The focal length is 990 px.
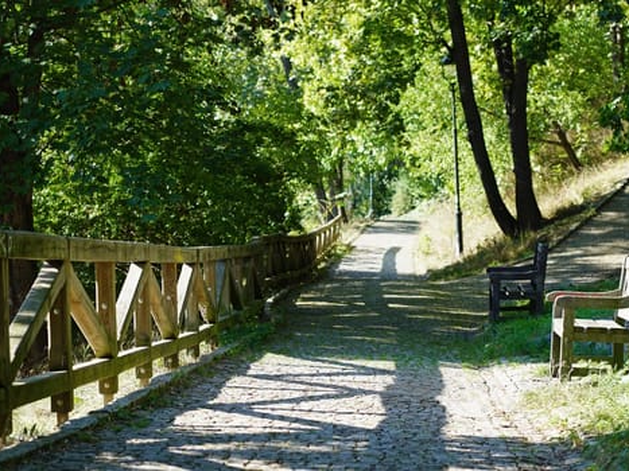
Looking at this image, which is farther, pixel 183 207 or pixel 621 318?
pixel 183 207

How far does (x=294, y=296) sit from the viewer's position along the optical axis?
22.1 meters

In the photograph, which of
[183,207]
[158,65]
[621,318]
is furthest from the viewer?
[183,207]

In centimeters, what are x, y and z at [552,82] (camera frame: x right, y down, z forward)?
(778, -499, 3214)

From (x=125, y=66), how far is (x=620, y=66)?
84.3 ft

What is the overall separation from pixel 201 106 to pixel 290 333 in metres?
3.75

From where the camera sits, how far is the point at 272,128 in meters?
19.0

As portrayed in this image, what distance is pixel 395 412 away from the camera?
26.5 ft

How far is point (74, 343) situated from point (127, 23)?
5.33 meters

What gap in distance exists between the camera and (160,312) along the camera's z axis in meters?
9.61

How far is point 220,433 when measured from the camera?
6.98 m

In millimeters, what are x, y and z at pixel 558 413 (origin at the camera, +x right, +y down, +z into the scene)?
(1897, 1389, 7660)

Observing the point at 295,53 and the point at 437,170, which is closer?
the point at 295,53

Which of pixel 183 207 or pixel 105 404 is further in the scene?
pixel 183 207

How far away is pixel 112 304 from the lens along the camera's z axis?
7.71 metres

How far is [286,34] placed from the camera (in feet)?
50.5

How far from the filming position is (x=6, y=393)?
561 cm

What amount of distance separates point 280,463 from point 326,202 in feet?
128

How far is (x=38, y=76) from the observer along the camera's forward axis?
473 inches

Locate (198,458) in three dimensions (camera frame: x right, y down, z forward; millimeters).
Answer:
(-711, 1370, 6101)

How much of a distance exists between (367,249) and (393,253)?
263cm

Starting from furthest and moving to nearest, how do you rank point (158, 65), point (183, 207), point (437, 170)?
point (437, 170), point (183, 207), point (158, 65)

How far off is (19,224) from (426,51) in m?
17.5
